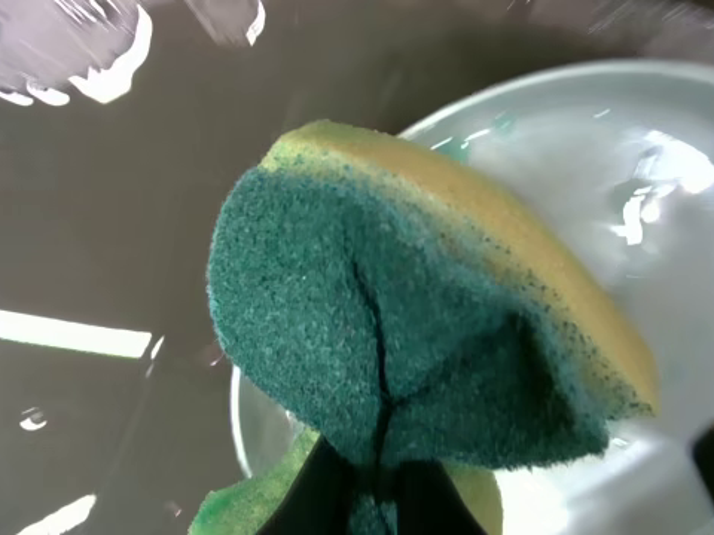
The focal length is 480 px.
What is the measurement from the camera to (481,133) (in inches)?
4.74

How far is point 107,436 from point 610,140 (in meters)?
0.17

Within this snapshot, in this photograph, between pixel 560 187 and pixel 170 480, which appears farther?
pixel 170 480

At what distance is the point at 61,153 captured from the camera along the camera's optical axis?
0.392 ft

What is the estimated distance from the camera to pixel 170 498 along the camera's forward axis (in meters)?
0.17

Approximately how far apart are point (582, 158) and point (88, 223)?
0.13 meters

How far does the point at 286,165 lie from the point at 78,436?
0.13 meters

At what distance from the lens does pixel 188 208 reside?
12.7 cm

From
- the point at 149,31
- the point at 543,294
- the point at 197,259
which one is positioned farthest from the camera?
the point at 197,259

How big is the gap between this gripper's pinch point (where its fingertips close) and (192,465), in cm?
9.6

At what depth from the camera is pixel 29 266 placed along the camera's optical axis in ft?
0.43

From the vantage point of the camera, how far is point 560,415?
69 millimetres

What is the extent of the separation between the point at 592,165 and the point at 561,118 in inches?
0.64

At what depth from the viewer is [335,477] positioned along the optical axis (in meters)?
0.07

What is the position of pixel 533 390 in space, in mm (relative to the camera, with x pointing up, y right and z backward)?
(-18, 26, -70)

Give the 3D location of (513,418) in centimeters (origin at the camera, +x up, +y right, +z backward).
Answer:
(-2.2, 2.3, -7.0)

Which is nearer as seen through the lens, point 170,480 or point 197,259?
point 197,259

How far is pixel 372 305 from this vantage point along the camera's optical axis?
0.234 ft

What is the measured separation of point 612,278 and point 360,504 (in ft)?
0.34

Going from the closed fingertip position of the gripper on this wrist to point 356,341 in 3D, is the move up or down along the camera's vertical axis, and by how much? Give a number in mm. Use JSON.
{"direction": "up", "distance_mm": 23}

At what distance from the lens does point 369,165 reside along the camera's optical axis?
0.237 feet

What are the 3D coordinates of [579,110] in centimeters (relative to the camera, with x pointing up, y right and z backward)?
(3.9, 5.5, -11.7)

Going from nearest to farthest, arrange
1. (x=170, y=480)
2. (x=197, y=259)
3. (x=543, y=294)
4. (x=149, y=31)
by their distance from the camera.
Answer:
(x=543, y=294) → (x=149, y=31) → (x=197, y=259) → (x=170, y=480)

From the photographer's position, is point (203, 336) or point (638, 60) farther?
point (203, 336)

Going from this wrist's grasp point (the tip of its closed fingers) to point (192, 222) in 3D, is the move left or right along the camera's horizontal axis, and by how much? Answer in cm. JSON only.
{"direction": "left", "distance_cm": 4.6}

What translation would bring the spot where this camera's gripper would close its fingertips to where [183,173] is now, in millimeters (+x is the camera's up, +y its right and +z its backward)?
(58, -46, -28)

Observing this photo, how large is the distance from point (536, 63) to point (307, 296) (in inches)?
3.42
